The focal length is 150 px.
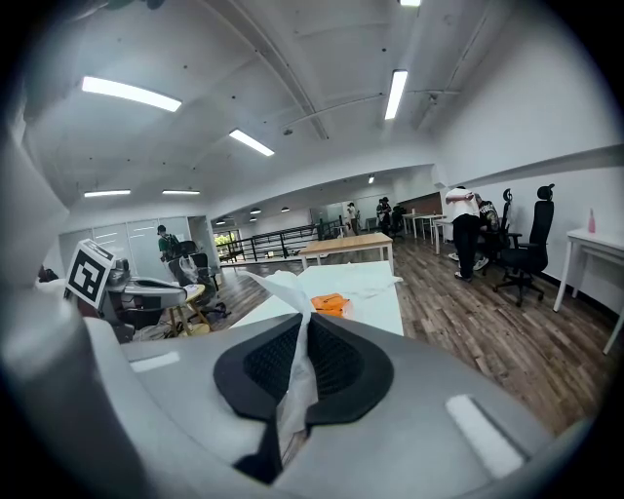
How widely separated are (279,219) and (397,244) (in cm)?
382.1

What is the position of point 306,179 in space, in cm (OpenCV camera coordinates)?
(-14.3, -164.2, 361.1)

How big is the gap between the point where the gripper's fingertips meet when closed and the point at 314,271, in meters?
0.91

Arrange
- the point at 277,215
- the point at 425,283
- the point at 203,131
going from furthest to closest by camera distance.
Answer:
the point at 277,215 > the point at 203,131 > the point at 425,283

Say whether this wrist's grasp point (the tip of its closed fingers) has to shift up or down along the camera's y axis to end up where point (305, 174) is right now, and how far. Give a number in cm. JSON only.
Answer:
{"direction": "up", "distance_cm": 182.6}

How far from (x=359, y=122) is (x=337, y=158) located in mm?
985

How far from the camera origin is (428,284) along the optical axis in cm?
160.4

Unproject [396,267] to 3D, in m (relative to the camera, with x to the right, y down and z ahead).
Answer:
(1.498, 0.432, 2.386)

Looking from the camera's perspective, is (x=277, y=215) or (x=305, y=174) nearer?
(x=305, y=174)

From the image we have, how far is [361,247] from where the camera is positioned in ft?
5.40

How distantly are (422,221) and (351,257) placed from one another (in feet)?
7.75

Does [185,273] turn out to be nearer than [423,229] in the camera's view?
Yes

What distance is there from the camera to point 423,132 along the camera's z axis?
2.47 metres

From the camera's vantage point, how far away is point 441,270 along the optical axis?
180.7cm

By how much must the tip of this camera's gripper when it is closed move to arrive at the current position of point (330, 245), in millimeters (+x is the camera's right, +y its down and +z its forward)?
(249, -29, 1869)

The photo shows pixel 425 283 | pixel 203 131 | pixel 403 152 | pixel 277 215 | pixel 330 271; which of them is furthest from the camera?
pixel 277 215

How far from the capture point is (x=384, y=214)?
419.6cm

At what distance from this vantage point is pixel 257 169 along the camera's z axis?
154.86 inches

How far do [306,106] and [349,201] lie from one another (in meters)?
3.31

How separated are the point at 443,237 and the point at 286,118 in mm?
4663

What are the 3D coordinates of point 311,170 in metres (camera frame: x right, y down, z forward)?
(-0.017, -1.875, 3.522)

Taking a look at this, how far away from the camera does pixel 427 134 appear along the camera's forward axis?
245.1 centimetres

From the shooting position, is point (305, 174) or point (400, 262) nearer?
point (400, 262)

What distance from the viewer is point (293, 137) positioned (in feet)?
10.39

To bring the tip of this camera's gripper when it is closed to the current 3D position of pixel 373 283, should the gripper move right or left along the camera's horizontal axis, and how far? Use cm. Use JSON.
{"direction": "right", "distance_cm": 29.1}

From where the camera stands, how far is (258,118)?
7.468 feet

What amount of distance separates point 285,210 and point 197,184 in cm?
327.7
